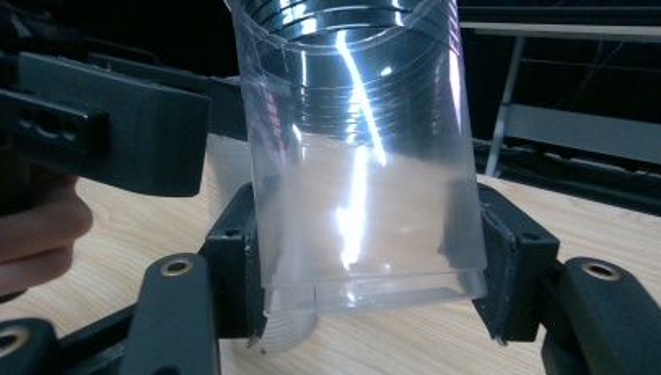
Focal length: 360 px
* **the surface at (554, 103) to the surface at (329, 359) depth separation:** 138.5 cm.
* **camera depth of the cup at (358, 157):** 7.8 cm.
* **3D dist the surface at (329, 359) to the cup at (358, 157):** 21.5 cm.
